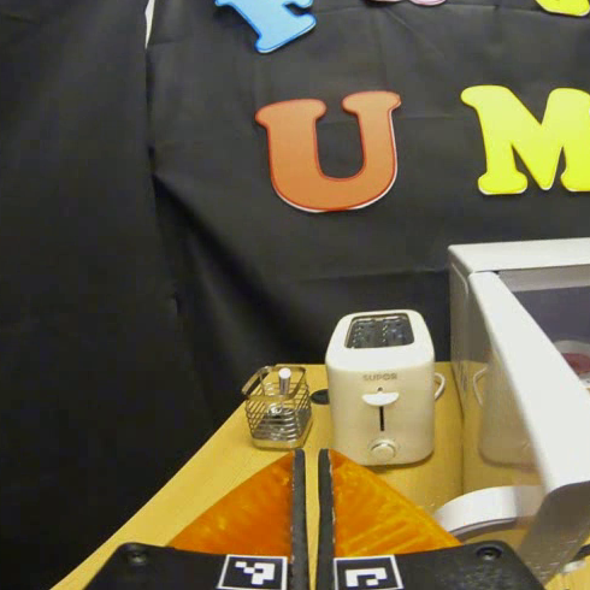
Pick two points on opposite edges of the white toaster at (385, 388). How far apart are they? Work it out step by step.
Real span ≈ 10.8 cm
Edges: (329, 393), (434, 385)
Span in the image = √((434 - 329)² + (393 - 385)²) = 105 px
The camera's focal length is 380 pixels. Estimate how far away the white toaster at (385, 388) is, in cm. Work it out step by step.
Distance = focal length · real span / span in the image = 380 · 10.8 / 105 = 39.1 cm
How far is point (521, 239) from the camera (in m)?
0.703
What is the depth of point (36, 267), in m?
0.536
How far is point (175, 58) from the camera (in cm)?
70.7
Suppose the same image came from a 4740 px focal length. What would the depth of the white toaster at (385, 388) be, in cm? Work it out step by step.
Distance = focal length · real span / span in the image = 4740 · 10.8 / 105 = 487.5 cm
